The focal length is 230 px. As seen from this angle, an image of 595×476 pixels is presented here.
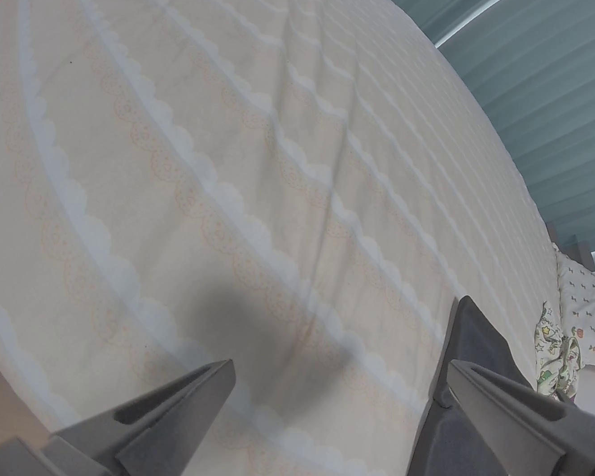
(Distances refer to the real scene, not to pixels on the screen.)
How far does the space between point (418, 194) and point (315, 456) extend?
0.278 meters

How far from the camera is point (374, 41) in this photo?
0.381 metres

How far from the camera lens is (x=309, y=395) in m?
0.129

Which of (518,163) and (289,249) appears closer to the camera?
(289,249)

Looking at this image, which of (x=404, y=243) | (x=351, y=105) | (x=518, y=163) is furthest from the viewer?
(x=518, y=163)

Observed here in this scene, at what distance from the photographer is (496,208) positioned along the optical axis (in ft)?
1.368

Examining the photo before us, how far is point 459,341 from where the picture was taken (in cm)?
19.0

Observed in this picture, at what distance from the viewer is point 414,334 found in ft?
0.608

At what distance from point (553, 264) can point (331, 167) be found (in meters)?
1.452

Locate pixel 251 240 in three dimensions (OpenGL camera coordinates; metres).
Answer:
(-0.029, -0.001, -0.149)

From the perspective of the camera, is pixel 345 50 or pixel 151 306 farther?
pixel 345 50

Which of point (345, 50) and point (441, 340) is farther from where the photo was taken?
point (345, 50)

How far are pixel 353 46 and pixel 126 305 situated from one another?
1.434 feet

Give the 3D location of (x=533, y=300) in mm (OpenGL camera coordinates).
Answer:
(620, -162, -410)

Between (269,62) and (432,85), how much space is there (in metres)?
0.486

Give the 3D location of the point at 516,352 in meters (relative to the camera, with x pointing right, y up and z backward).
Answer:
(0.404, -0.216, -0.286)

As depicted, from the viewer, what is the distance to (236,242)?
14.4cm

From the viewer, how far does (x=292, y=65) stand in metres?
0.223

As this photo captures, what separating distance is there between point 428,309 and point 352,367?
0.110 meters

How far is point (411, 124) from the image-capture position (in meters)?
0.312

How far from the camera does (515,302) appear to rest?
1.100 feet

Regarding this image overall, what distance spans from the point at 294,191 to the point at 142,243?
0.106 meters

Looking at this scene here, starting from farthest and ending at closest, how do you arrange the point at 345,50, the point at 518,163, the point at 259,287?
the point at 518,163 → the point at 345,50 → the point at 259,287
